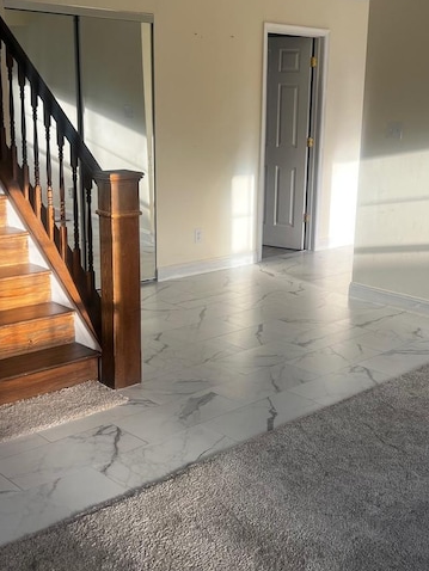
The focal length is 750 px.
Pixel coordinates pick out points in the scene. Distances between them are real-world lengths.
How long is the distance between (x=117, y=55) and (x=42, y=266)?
6.49 feet

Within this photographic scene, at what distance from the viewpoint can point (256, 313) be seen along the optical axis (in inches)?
211

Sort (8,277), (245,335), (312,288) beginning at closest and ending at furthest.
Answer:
(8,277) < (245,335) < (312,288)

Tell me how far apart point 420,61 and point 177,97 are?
6.27 ft

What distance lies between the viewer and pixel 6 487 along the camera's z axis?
2.99 meters

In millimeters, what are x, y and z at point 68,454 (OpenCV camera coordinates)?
(-619, 723, 3264)

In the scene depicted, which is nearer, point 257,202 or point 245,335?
point 245,335

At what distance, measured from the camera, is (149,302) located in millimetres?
5607

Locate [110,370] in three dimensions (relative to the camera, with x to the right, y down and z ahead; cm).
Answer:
(-54, 44, 395)

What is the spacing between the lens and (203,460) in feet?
10.5

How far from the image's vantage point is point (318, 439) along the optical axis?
340 centimetres

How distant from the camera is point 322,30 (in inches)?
268

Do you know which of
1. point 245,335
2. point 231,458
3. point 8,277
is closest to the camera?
point 231,458

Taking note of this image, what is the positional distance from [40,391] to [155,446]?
81 cm

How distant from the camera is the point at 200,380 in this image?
4111 millimetres

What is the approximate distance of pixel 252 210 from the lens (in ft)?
22.2

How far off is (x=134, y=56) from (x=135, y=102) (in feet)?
1.08

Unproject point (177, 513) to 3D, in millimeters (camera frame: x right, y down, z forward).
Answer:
(-135, 844, 2795)

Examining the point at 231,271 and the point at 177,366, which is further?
the point at 231,271

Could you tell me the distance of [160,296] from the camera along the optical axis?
5.76 meters

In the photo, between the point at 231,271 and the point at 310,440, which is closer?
the point at 310,440

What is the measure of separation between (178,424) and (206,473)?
513 millimetres

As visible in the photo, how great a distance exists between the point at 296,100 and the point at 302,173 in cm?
69
